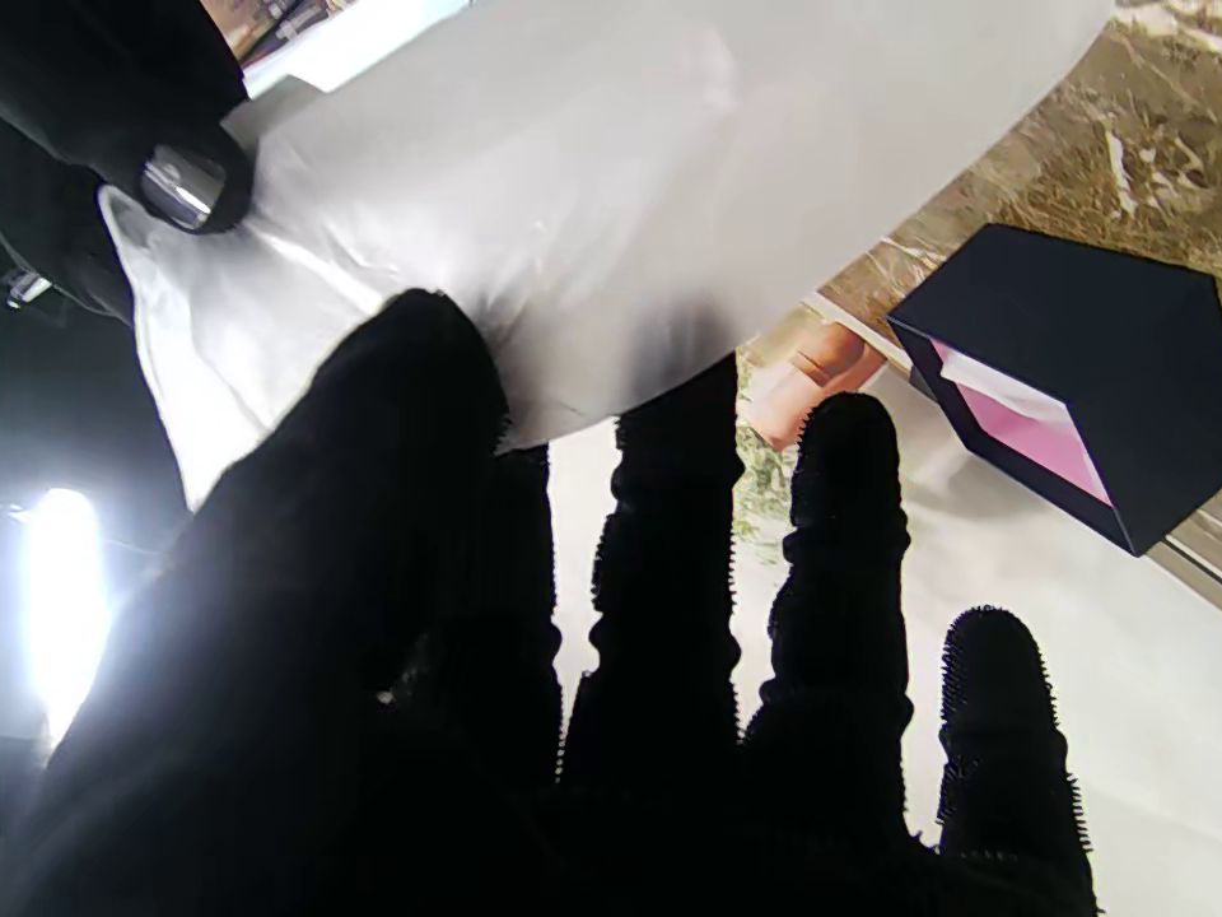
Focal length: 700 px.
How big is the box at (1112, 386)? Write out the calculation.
Actual size ≈ 17.2 cm
Endpoints: (973, 237), (1213, 494)
Size in the image = √((1213 − 973)² + (494 − 237)²) = 352 px
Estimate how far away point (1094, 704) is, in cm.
54.3
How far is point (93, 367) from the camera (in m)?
2.726
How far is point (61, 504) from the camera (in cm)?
225.3
